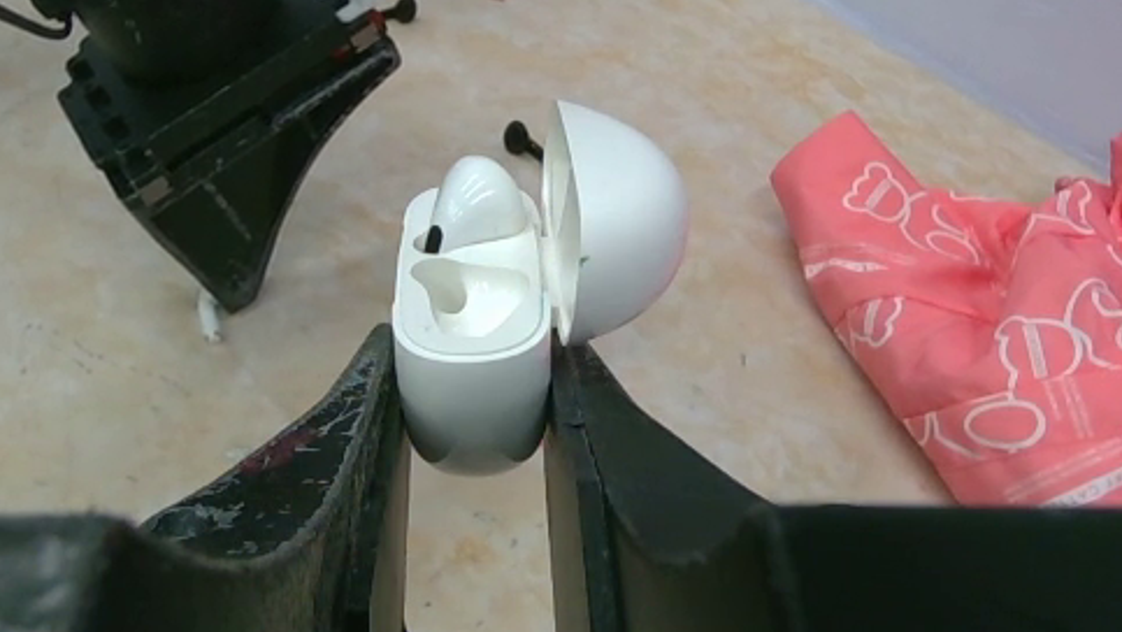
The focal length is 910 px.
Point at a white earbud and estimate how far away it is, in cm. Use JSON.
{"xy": [482, 205], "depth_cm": 13.1}
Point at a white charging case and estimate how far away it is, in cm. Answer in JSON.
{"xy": [591, 256], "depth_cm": 10.8}
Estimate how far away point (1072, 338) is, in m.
0.317
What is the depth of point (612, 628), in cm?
7.0
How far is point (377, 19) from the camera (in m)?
0.293
